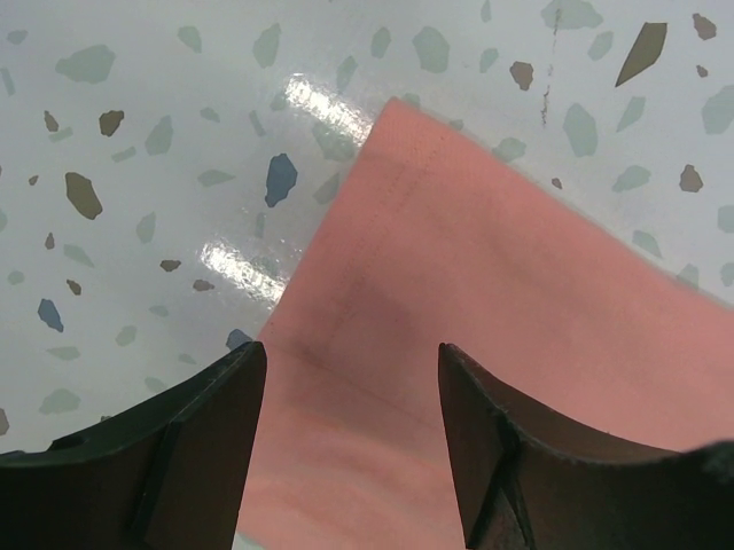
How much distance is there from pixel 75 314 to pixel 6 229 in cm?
4.6

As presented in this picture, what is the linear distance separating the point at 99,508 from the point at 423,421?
0.15 meters

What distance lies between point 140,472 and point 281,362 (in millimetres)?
123

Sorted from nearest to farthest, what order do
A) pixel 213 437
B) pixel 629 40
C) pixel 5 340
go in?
pixel 213 437 < pixel 629 40 < pixel 5 340

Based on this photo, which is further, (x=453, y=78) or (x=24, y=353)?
(x=24, y=353)

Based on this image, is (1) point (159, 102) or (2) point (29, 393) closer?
(1) point (159, 102)

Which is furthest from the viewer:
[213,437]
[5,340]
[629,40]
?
[5,340]

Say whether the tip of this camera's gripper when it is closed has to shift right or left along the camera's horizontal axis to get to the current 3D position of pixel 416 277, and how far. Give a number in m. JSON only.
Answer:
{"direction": "right", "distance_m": 0.026}

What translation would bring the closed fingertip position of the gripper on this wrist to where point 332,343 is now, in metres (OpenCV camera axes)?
(-0.010, 0.003, 0.040)

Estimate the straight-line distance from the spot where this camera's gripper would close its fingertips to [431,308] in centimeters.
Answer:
5.1

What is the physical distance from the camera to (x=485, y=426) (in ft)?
0.29

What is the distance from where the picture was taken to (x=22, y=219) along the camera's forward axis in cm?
19.0

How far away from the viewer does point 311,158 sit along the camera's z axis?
18.1 cm

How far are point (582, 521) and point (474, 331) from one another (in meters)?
0.13

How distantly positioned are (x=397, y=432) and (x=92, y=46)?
20.3cm

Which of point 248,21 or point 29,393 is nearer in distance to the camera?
point 248,21

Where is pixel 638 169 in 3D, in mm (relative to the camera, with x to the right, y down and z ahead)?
(104, -43, 175)

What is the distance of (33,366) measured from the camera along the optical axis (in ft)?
0.66

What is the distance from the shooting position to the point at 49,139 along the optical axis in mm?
184

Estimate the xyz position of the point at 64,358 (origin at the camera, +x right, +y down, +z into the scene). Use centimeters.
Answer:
(-13.9, 3.6, 19.9)

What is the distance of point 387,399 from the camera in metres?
0.19

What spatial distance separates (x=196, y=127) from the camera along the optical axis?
18.1 cm

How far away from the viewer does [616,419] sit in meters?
0.19

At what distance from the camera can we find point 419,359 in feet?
0.62

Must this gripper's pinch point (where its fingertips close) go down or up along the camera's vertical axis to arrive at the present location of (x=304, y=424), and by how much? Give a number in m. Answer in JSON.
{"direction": "down", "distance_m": 0.039}

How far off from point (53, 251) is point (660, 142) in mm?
255

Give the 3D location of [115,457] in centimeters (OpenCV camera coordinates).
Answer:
(-3.6, 2.5, 6.1)
